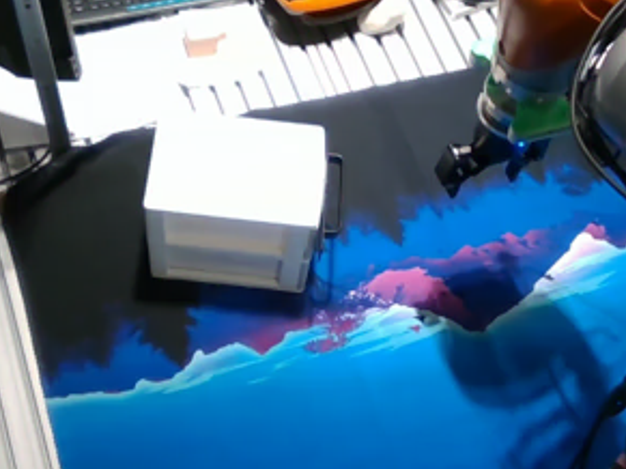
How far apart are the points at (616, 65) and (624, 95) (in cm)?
3.1
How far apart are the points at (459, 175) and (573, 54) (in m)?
0.289
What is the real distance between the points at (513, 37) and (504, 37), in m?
0.021
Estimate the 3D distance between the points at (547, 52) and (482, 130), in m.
0.201
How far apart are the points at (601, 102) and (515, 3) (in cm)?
16.7
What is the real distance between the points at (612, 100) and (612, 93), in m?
0.006
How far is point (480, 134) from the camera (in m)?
1.220
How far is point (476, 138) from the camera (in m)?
1.234
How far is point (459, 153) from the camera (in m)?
1.234
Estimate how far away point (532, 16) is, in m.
0.984
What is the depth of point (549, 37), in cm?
99.6
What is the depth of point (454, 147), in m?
1.239
